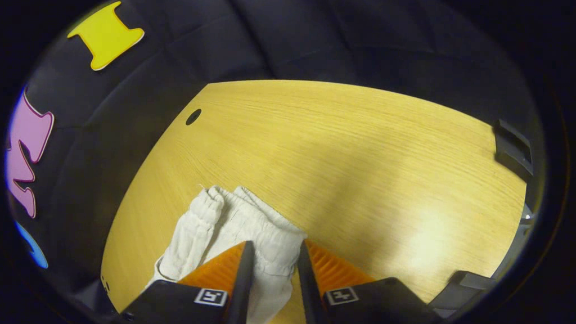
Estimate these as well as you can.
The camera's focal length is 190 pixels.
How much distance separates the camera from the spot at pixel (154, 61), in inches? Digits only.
13.1
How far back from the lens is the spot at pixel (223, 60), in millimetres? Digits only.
488
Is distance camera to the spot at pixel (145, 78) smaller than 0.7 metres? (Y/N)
Y
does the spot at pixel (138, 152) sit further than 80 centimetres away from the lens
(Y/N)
N
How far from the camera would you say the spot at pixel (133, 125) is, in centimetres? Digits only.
37.5
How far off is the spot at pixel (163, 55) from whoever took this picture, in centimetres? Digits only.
34.1
